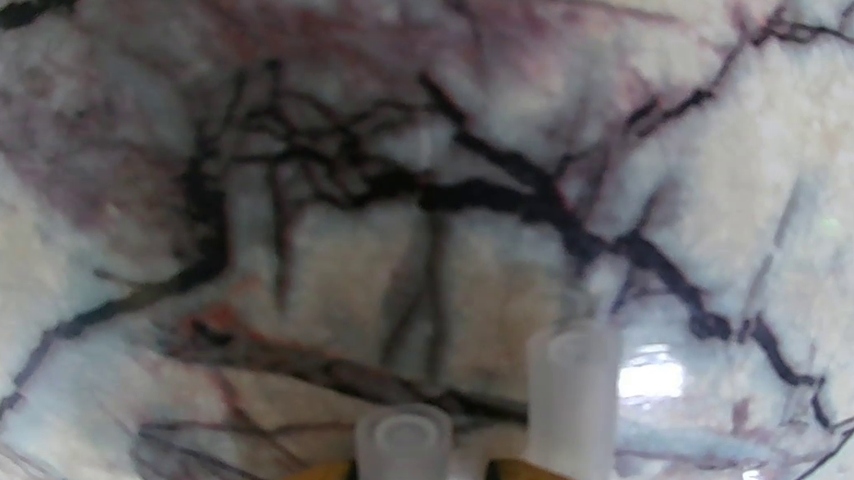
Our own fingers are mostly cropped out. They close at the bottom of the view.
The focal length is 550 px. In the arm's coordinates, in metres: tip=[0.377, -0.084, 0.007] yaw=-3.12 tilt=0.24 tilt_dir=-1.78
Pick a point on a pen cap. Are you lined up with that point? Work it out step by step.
Pen cap: pixel (406, 441)
Where the gripper would land: (397, 463)
Error right in the image ≈ 0.001 m
Error up in the image ≈ 0.009 m
Image right, in the arm's axes = (cos(yaw), sin(yaw)) = (cos(-3.12), sin(-3.12)) = (-1.000, -0.022)
Image up, in the arm's axes = (-sin(yaw), cos(yaw)) = (0.022, -1.000)
Move = error right × image right + error up × image up = 0.001 × (-1.000, -0.022) + 0.009 × (0.022, -1.000) = (-0.001, -0.009) m
Goal = tip + move = (0.377, -0.084) + (-0.001, -0.009) = (0.376, -0.093) m
Length of the move = √((-0.001)² + (-0.009)²) = 0.009 m
Lined up (within 0.02 m)? 0.009 < 0.02, so yes
